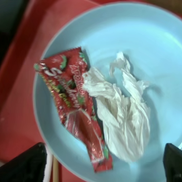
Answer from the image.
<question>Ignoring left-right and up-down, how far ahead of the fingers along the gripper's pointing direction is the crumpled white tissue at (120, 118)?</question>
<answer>0.068 metres</answer>
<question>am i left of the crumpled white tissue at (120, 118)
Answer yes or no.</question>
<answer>Yes</answer>
